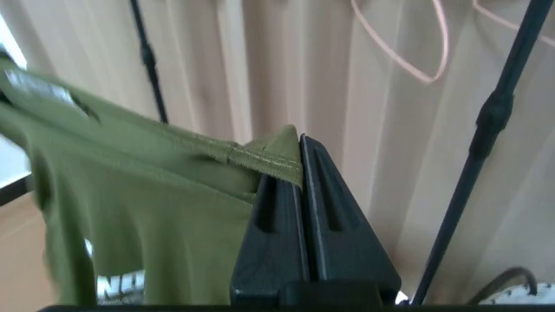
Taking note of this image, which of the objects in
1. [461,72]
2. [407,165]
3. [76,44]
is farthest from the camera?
[76,44]

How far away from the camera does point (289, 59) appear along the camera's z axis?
0.691 m

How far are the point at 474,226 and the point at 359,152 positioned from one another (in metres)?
0.356

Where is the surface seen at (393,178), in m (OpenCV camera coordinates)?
(0.312, 0.055, 0.752)

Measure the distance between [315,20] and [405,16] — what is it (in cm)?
18.5

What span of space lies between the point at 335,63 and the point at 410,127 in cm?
23.1

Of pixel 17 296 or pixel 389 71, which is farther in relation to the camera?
pixel 17 296

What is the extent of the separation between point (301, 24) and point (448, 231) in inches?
20.69

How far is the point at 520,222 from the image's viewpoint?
673mm

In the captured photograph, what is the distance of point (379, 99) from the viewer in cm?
65.2

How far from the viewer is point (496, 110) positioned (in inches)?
14.83

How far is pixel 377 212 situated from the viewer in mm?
843

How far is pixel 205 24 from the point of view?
2.348ft

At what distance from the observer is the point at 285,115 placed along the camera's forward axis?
0.780 meters

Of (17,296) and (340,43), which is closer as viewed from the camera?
(340,43)

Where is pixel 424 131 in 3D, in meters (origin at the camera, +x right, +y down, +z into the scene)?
(0.341, -0.061, 0.645)

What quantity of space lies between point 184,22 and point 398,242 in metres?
0.900

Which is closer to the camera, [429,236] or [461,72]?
[461,72]

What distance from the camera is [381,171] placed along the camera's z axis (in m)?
0.757

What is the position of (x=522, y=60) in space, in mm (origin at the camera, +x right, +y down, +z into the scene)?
(306, -121, 345)

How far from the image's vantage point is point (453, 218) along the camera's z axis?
499 mm

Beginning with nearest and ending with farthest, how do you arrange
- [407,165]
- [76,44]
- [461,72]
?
[461,72]
[407,165]
[76,44]

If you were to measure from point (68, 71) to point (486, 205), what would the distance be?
1429 millimetres
